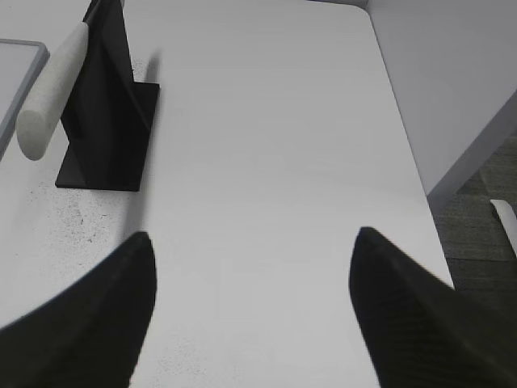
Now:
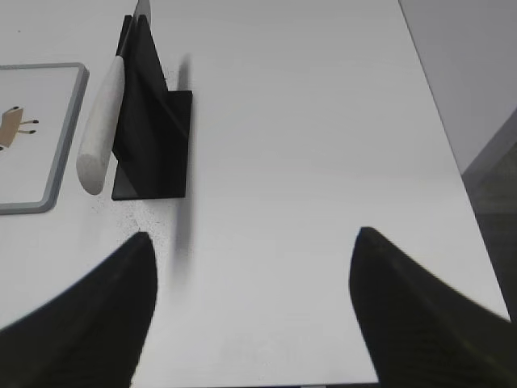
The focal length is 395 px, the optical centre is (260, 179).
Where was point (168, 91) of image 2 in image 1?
[134, 80]
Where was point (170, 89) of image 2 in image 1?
[136, 80]
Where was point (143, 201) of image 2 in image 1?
[90, 191]
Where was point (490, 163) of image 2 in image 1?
[456, 187]
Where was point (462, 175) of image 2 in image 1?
[427, 195]
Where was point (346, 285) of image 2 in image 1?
[307, 298]
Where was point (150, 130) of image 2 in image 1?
[109, 113]
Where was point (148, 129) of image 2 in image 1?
[106, 111]
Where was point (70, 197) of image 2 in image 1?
[7, 179]
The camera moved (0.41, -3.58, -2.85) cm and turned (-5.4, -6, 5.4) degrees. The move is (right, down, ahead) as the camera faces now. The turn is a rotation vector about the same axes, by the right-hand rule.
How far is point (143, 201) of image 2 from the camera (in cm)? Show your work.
Same point in image 1: (90, 191)
Lens distortion: small
Without the rotation = (90, 191) rotated by (5.4, 6, -5.4) degrees = (137, 167)
Parallax in y = 167 - 201 = -34 px
Pixels from centre = 167 - 179 = -12 px
Depth = (focal length * move down - pixels from centre * move ahead) / parallax = (395 * (-3.58) - (-12) * (-2.85)) / (-34) = (-1414.1 - 34.2) / (-34) = -1448.3 / (-34) = 42.6 cm
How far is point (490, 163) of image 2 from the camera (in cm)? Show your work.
Same point in image 1: (456, 187)
Lens distortion: small
Without the rotation = (456, 187) rotated by (5.4, 6, -5.4) degrees = (510, 127)
Parallax in y = 127 - 163 = -36 px
Pixels from centre = 127 - 179 = -52 px
Depth = (focal length * move down - pixels from centre * move ahead) / parallax = (395 * (-3.58) - (-52) * (-2.85)) / (-36) = (-1414.1 - 148.2) / (-36) = -1562.3 / (-36) = 43.4 cm
